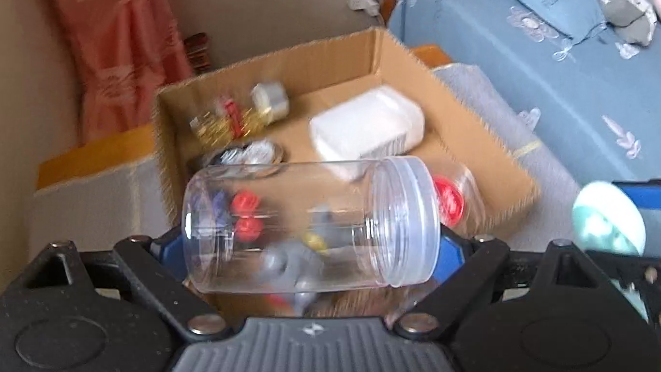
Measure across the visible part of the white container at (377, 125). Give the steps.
True size ≈ 9.9 cm
Opposite edges: (312, 144), (421, 111)
Size in pixels = sqrt((421 - 312)^2 + (144 - 111)^2) = 114 px
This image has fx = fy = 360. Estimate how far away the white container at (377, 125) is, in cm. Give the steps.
Distance from the camera = focal length * true size / size in pixels = 360 * 9.9 / 114 = 31.3 cm
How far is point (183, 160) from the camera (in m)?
0.329
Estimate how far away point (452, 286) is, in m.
0.071
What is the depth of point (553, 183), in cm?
31.6
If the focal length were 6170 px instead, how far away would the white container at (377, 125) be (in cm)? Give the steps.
Distance from the camera = focal length * true size / size in pixels = 6170 * 9.9 / 114 = 535.8 cm
